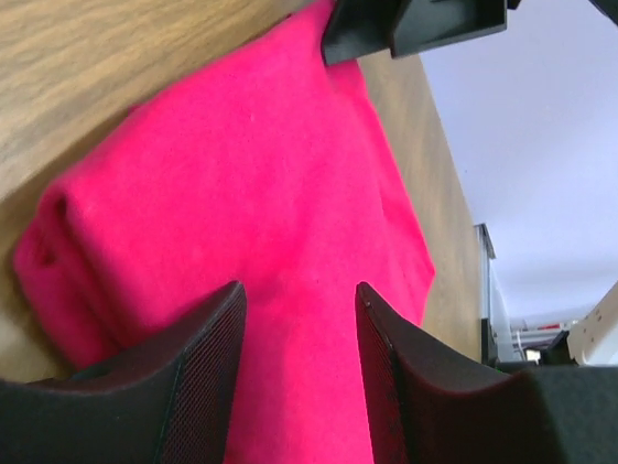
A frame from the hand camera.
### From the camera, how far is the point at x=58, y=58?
The depth is 12.2 centimeters.

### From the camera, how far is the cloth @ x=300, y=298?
The depth is 17.0 centimeters.

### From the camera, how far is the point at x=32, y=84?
The depth is 11.4 centimeters.

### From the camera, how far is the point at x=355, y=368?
The depth is 19.5 centimeters.

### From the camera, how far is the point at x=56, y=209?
The depth is 10.2 centimeters.

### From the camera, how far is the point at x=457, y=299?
The depth is 53.8 centimeters.

